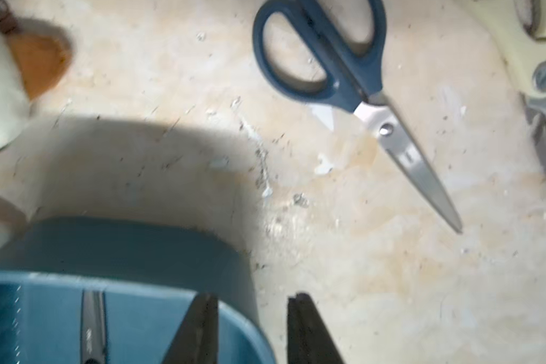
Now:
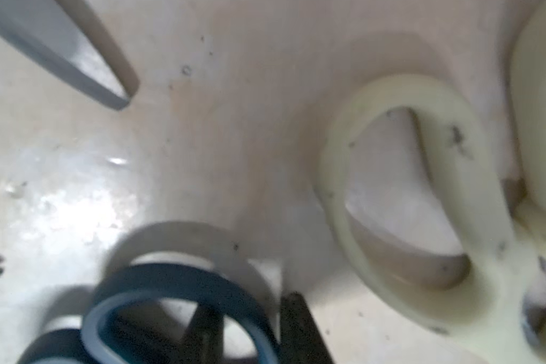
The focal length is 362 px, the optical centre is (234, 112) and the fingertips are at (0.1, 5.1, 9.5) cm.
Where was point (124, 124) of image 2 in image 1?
out of view
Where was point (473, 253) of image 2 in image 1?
out of view
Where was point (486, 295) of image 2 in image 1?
out of view
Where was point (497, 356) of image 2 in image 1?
[501, 27]
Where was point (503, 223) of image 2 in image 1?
out of view
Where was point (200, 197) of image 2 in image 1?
out of view
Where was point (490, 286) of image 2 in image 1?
out of view
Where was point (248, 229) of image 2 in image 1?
out of view
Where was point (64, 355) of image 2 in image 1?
out of view
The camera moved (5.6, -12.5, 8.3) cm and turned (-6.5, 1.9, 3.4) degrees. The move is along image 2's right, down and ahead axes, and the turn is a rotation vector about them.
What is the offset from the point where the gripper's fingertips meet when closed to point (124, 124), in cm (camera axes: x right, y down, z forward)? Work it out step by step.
Same point in image 1: out of view, so can't triangulate
Depth ≈ 7.7 cm
Right of the camera = (x - centre x) * depth / focal length = (124 - 234) * 7.7 / 362 = -2.3 cm
Down from the camera = (y - centre y) * depth / focal length = (124 - 112) * 7.7 / 362 = 0.3 cm
From the fingertips = (right, down, depth) - fingertips = (-2.3, 0.3, 7.7) - (0.1, 5.1, 9.5) = (-2.4, -4.8, -1.8) cm
Would the fingertips close on that exact spot? no
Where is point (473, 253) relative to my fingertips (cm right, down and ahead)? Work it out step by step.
Same point in image 1: out of view, so can't triangulate
Depth ≈ 8.7 cm
Right of the camera ≈ 5.7 cm
Down from the camera ≈ 3.2 cm
From the fingertips = (right, down, depth) - fingertips = (5.7, 3.2, 8.7) - (0.1, 5.1, 9.5) = (5.6, -1.9, -0.8) cm
Would the fingertips close on that exact spot? no
